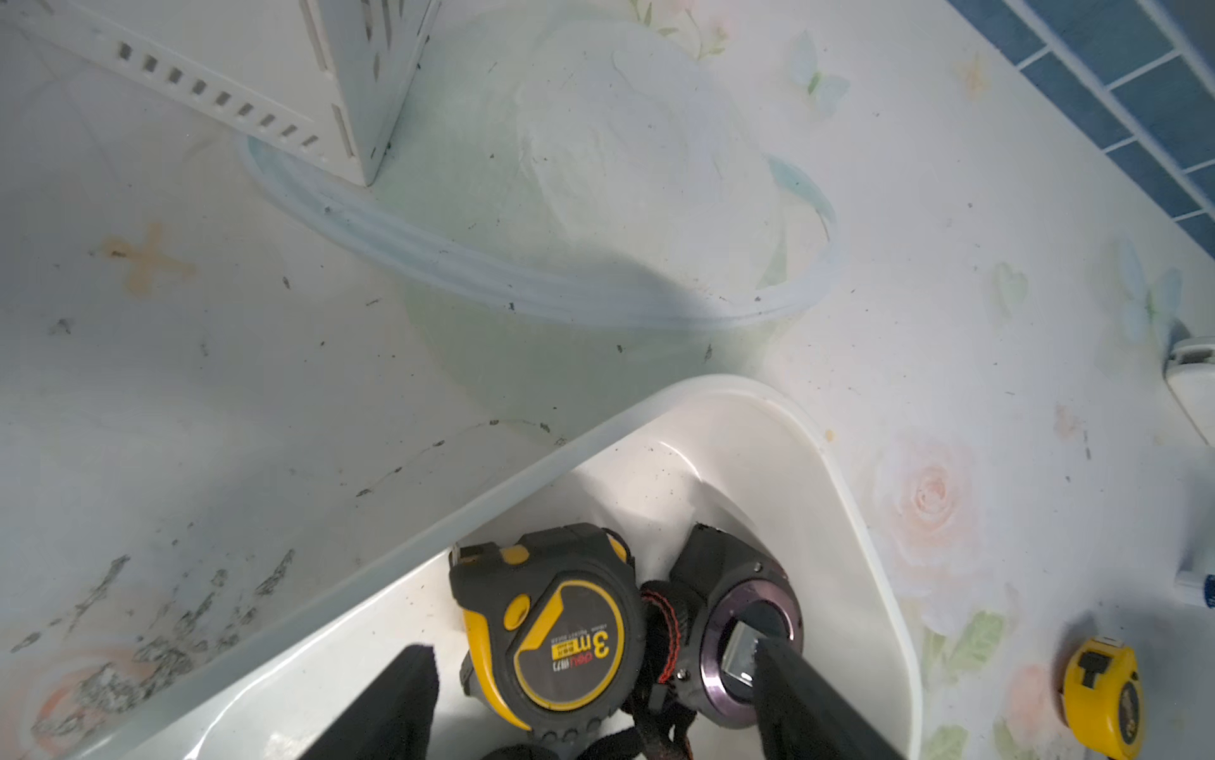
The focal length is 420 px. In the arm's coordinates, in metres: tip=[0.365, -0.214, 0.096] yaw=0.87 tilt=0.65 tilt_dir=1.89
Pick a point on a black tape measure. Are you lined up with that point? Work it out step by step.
Black tape measure: pixel (546, 595)
Going straight down, the gripper lands at: (539, 580)
Offset right in the image ≈ 0.002 m
Offset up in the image ≈ -0.004 m
Image right, in the arm's axes = (cos(yaw), sin(yaw)) = (cos(0.87), sin(0.87)) = (0.645, 0.764)
Image up, in the arm's axes = (-sin(yaw), cos(yaw)) = (-0.764, 0.645)
Move = offset right · image right + offset up · image up = 0.002 · (0.645, 0.764) + (-0.004) · (-0.764, 0.645) = (0.004, -0.001) m
New position = tip + move = (0.365, -0.214) + (0.004, -0.001) = (0.369, -0.215) m
Distance to move = √(0.004² + (-0.001)²) = 0.004 m
Lined up (within 0.02 m)? 0.004 < 0.02, so yes
